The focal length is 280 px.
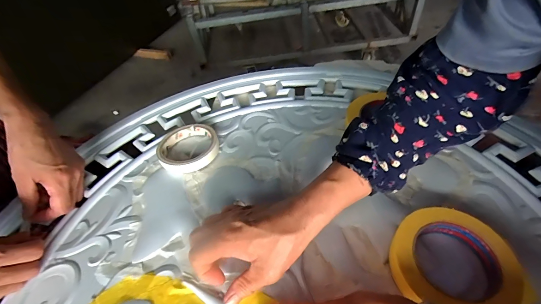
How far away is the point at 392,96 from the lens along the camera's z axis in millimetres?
306

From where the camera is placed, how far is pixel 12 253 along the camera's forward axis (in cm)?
31.9

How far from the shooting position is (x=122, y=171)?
1.488ft

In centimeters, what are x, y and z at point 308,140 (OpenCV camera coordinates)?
(6.2, -1.9, 44.8)

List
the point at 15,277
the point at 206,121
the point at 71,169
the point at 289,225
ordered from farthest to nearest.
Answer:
1. the point at 206,121
2. the point at 71,169
3. the point at 15,277
4. the point at 289,225

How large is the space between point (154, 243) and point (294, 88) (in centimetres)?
36.8

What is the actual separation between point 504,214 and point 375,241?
0.528ft

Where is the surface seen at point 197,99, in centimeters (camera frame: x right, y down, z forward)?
(-14.0, -10.3, 56.3)

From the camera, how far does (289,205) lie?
0.29m

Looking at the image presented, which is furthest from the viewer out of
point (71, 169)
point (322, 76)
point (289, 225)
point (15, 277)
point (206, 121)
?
point (322, 76)

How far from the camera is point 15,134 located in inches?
14.66

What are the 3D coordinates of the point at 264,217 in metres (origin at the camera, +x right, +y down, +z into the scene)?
(-0.006, 0.066, 0.287)

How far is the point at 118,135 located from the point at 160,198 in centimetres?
19.1

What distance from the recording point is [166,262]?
0.34 meters

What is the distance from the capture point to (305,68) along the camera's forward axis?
1.918 feet

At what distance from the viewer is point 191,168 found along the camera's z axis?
0.43 meters

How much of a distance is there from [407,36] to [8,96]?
2.49 meters

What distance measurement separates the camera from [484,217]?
32.4 cm

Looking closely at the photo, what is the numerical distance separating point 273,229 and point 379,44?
240.6cm

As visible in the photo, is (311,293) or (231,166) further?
(231,166)

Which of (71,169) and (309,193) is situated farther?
(71,169)

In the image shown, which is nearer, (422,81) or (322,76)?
(422,81)

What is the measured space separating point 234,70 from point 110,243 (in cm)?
217.0
